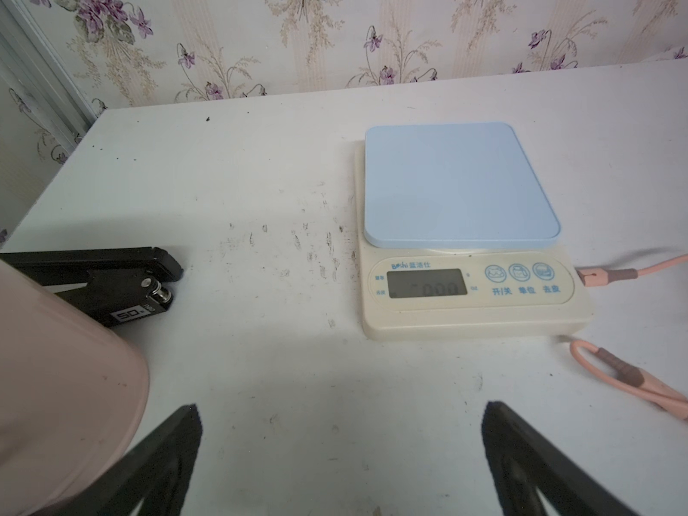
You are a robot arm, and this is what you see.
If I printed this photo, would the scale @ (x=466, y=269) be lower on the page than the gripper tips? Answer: no
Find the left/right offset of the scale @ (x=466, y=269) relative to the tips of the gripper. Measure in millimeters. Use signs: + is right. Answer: +76
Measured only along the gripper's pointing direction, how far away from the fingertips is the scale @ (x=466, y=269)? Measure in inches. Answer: 3.7
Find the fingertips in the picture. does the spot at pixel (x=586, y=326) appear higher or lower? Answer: higher
